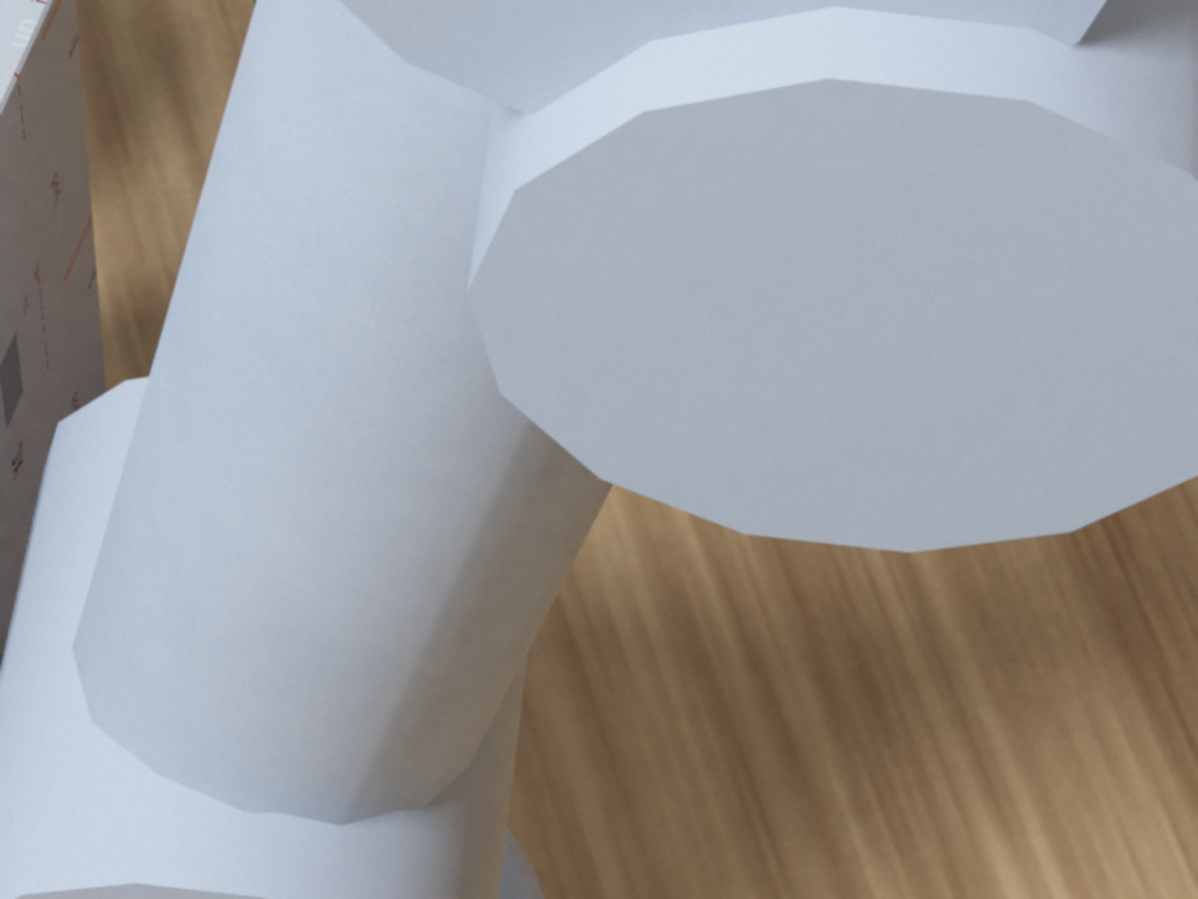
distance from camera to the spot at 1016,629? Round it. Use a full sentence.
The spot at 1016,629 appears at a camera distance of 36 inches.
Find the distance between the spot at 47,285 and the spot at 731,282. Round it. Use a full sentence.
The actual distance between the spot at 47,285 and the spot at 731,282 is close to 14 inches.
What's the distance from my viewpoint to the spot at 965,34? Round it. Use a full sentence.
Seen from the camera, the spot at 965,34 lies at a depth of 17 inches.
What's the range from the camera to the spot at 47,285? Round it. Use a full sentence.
The spot at 47,285 has a depth from the camera of 31 inches.
